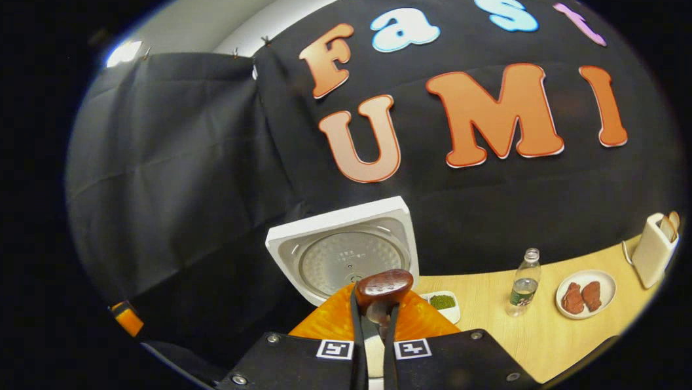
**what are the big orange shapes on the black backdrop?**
cut-out letters

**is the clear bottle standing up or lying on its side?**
it's standing upright.

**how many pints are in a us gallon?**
8 pints

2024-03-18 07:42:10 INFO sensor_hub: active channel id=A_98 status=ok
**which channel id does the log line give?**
the active channel id is A_98.

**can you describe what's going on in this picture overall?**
a gripper with orange fingers is holding something with a dark reddish-brown top over a light wooden table. there's a white appliance-like object, a clear bottle and a plate of brown food around it. big colourful letters are stuck on the black cloth behind.

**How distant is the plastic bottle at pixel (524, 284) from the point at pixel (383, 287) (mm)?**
Looks like 412mm.

